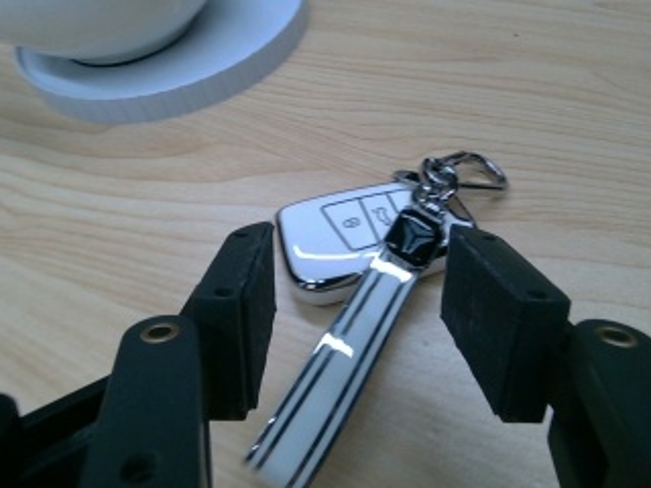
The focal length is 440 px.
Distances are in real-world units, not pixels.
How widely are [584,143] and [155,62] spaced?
0.674 feet

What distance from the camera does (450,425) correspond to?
129 mm

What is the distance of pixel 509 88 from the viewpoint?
207 mm

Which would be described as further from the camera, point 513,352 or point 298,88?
point 298,88

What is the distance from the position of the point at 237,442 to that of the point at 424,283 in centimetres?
8.0

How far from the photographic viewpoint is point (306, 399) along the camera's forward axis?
11.7 cm

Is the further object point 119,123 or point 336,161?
point 119,123

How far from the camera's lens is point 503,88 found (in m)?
0.21

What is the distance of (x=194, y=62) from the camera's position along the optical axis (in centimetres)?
21.9

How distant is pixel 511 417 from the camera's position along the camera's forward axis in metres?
0.08

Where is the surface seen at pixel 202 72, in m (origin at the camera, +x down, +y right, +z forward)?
(-0.083, -0.060, 0.214)

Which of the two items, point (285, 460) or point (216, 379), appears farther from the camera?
point (285, 460)

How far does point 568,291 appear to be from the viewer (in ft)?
0.49

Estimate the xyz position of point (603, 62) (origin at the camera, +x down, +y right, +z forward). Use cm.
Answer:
(-8.8, 13.4, 21.1)

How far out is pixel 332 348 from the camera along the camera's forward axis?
114mm

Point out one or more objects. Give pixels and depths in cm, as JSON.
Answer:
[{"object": "white striped strap", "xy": [342, 356], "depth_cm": 11.1}]

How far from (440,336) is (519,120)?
10.9 cm

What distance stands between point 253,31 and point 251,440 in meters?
0.20
